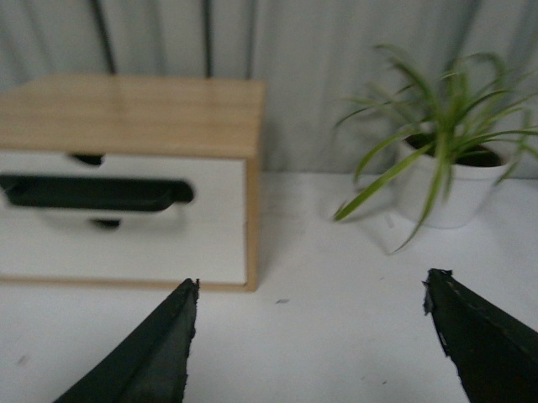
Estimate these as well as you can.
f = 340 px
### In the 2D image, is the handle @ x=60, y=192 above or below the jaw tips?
Above.

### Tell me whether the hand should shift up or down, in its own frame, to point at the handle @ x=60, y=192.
Down.

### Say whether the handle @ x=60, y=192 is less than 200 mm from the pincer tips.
No.

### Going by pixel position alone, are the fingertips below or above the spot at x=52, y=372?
Above.

